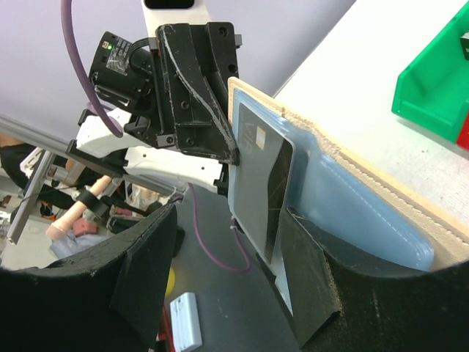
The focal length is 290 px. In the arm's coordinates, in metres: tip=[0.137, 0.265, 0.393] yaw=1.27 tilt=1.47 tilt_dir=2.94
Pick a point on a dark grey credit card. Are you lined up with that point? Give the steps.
Dark grey credit card: pixel (260, 180)
Going straight down, the gripper lands at: (434, 300)
Error right in the image ≈ 0.009 m, after correcting for the viewing angle (in raw pixels, the point is left of the landing spot)
Error up in the image ≈ 0.023 m
Image right, in the arm's axes = (cos(yaw), sin(yaw)) = (cos(1.27), sin(1.27)) = (0.296, 0.955)
Image up, in the arm's axes = (-sin(yaw), cos(yaw)) = (-0.955, 0.296)
Move = error right × image right + error up × image up = 0.009 × (0.296, 0.955) + 0.023 × (-0.955, 0.296) = (-0.019, 0.015) m
New position = tip + move = (0.137, 0.265) + (-0.019, 0.015) = (0.118, 0.280) m
Length of the move = √((-0.019)² + 0.015²) = 0.024 m
Lined up (within 0.02 m)? 0.024 ≥ 0.02, so no
